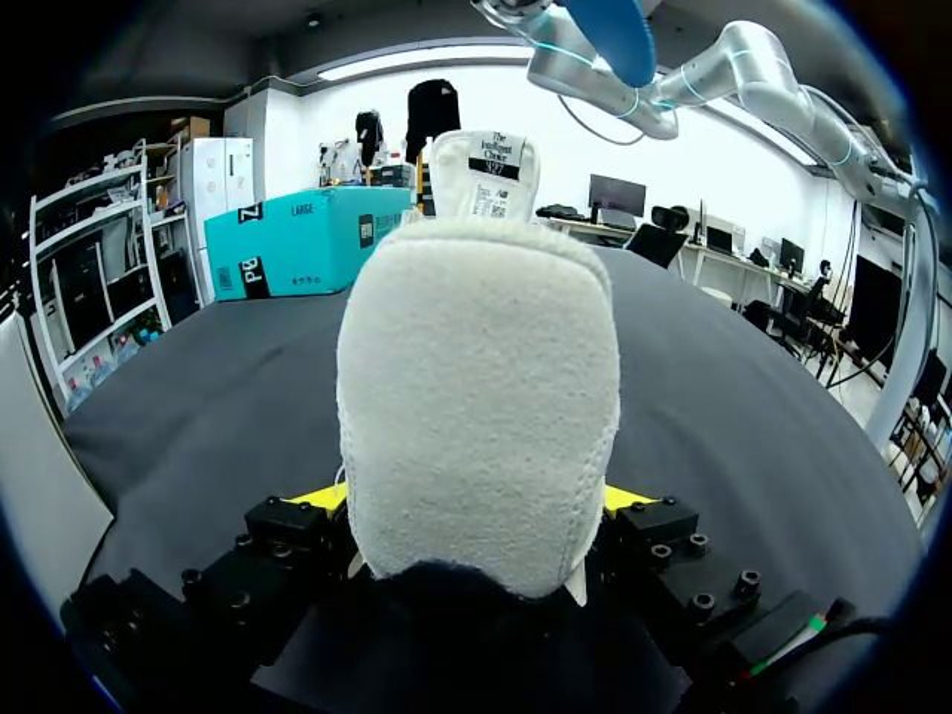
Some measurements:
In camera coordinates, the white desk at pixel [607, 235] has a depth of 244.3cm.
